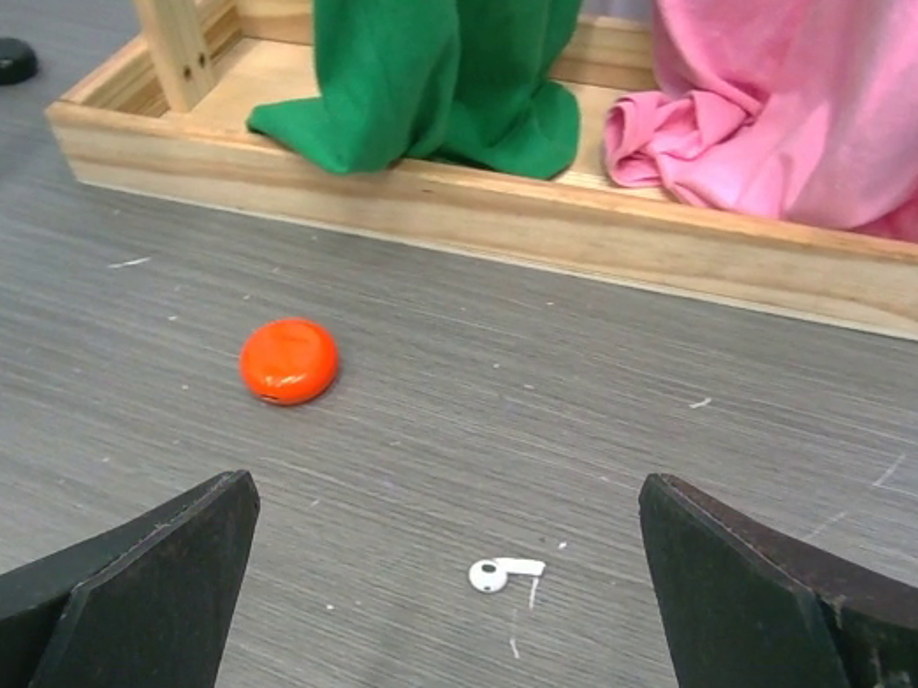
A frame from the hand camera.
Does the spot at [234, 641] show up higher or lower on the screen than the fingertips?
Lower
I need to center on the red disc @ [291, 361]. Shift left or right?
Left
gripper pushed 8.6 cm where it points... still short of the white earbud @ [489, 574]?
No
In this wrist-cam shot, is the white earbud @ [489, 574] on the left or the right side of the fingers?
Right
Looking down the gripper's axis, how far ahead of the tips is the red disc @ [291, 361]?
Approximately 16 cm
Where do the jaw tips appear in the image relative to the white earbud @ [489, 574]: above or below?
Above
